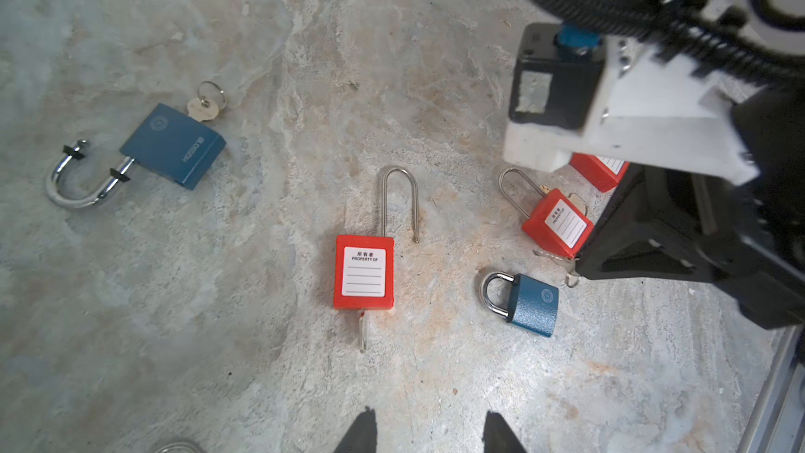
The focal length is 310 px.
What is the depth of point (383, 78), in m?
0.267
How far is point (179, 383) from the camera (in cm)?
18.5
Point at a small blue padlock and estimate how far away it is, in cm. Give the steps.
Location: (533, 303)
Edge pixels: (480, 284), (556, 314)
Apparent size = sqrt((556 - 480)^2 + (314 - 284)^2) = 82 px
Physical size ≈ 6.2 cm
Distance from the camera = focal length * physical size / apparent size = 310 * 6.2 / 82 = 23.4 cm
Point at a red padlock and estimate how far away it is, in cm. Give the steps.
Location: (557, 226)
Edge pixels: (522, 230), (560, 191)
Apparent size = sqrt((560 - 522)^2 + (230 - 191)^2) = 54 px
Physical size ≈ 4.3 cm
Distance from the camera = focal length * physical size / apparent size = 310 * 4.3 / 54 = 24.7 cm
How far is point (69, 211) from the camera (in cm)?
18.9
